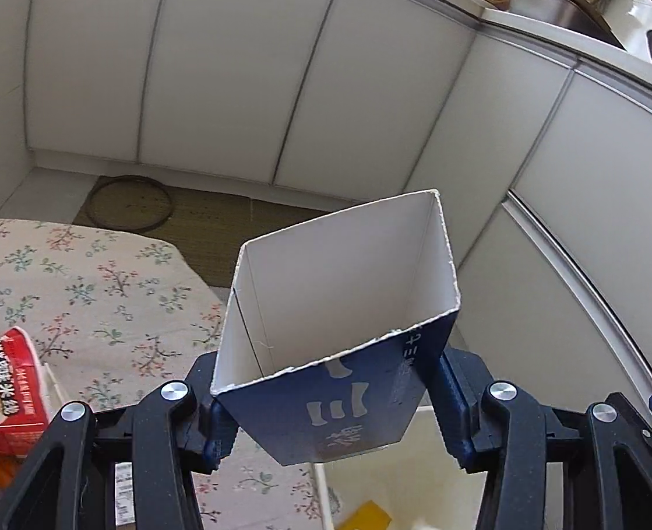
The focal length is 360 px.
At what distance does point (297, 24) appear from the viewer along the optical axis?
713 mm

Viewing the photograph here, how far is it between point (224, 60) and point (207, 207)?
41.4 centimetres

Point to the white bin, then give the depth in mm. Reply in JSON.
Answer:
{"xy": [326, 523], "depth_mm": 269}

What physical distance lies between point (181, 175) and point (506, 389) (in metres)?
1.04

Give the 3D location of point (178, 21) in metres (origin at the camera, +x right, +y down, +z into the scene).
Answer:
(-0.356, -0.558, 0.651)

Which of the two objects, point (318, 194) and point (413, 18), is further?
point (318, 194)

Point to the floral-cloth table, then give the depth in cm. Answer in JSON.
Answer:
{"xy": [79, 295], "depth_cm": 34.9}

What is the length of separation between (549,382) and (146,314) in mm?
633

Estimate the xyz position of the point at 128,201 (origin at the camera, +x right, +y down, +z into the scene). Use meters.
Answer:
(-0.549, -0.165, 0.880)

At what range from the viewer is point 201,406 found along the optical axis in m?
0.08

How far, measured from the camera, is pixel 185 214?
3.040ft

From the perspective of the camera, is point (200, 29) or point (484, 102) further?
point (484, 102)

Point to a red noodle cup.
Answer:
[0, 390]

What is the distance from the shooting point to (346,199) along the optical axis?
1096mm

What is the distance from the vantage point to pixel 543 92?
0.57 meters

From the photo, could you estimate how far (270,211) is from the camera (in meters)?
1.06

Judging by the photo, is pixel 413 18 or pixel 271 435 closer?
pixel 271 435

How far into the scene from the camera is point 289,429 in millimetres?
102

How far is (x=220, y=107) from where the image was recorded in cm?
82.8

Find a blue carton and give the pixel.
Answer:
(342, 319)

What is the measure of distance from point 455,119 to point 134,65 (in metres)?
0.85
